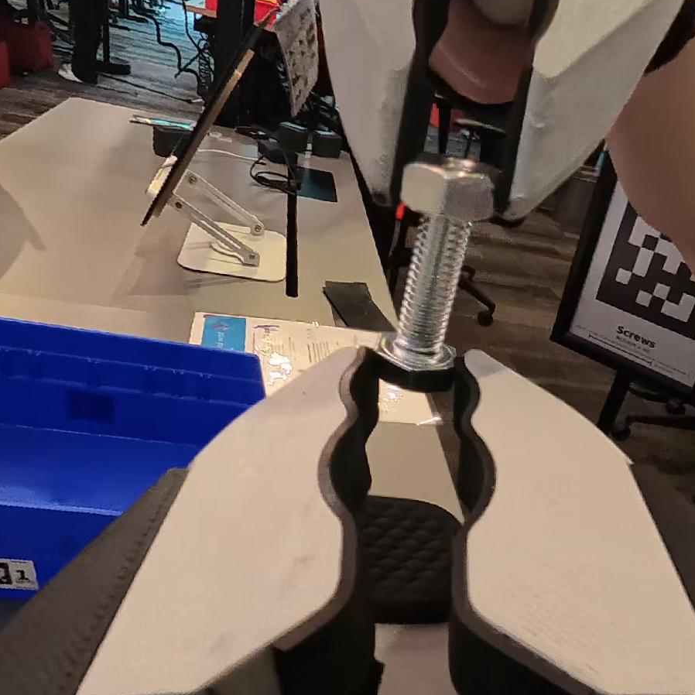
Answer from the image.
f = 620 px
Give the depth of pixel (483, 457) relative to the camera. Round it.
9 centimeters.
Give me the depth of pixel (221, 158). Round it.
162 centimeters.
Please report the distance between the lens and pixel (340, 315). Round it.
98 centimeters.
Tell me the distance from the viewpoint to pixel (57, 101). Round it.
453 centimeters.
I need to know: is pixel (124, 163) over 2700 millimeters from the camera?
No.
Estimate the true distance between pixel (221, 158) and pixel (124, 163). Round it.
25 centimeters.
